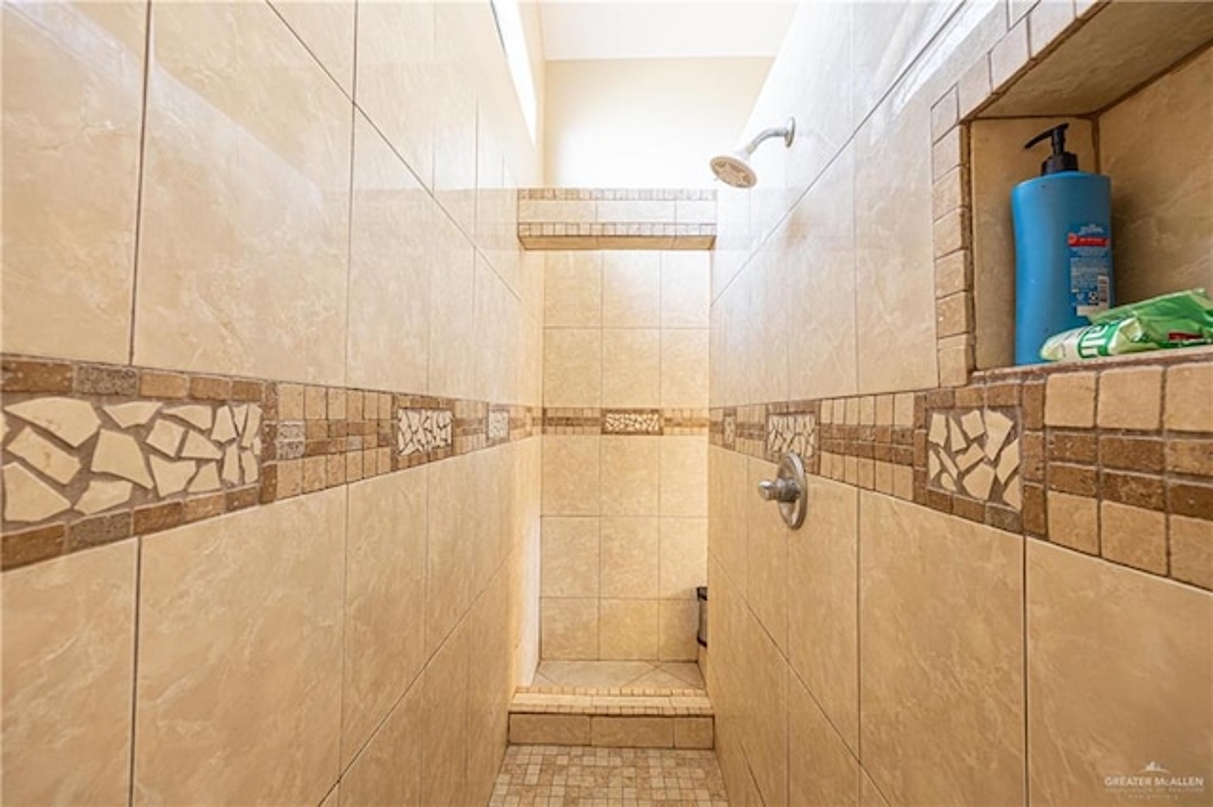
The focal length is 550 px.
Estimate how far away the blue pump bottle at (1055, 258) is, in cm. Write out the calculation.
Opposite edges: (1039, 133), (1043, 361)
Physical size ≈ 21.1 cm
Apparent size = √((1043 - 1039)² + (361 - 133)²) = 228 px
Depth = focal length × physical size / apparent size = 550 × 21.1 / 228 = 50.9 cm
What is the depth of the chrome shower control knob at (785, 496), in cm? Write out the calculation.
Opposite edges: (788, 452), (788, 529)
Physical size ≈ 14.9 cm
Apparent size = 529 - 452 = 77 px
Depth = focal length × physical size / apparent size = 550 × 14.9 / 77 = 106.4 cm
